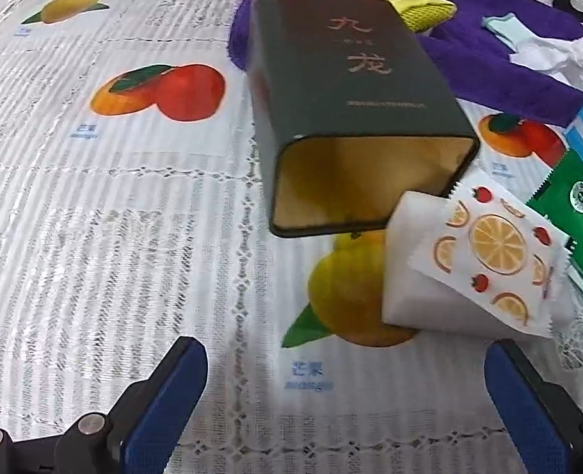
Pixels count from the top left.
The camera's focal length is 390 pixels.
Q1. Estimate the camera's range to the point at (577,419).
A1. Close to 6.3 cm.

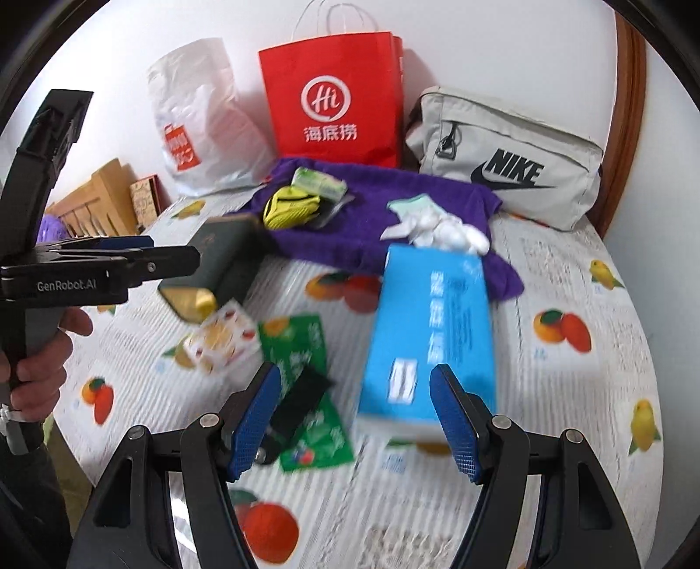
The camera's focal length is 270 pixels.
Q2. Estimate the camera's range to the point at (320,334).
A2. Close to 21.6 cm.

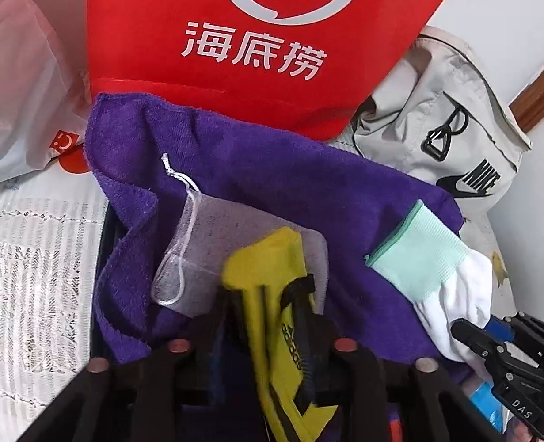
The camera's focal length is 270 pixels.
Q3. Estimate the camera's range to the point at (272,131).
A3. Close to 19.7 cm.

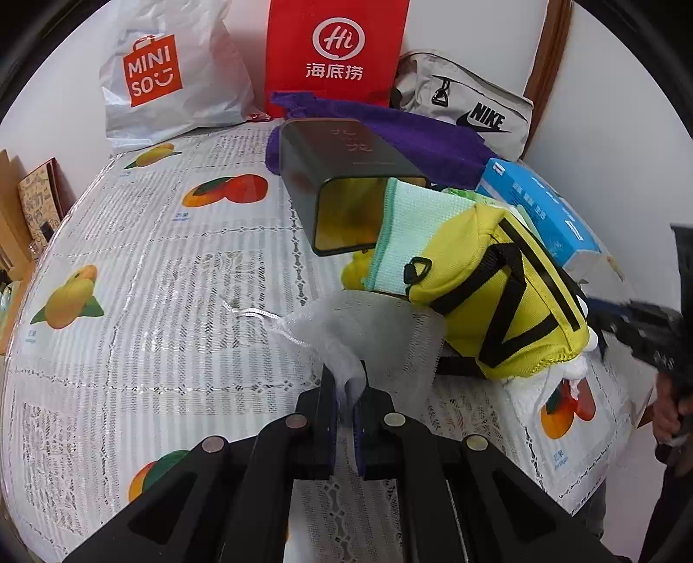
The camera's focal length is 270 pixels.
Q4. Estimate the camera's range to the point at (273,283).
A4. Close to 16.4 cm.

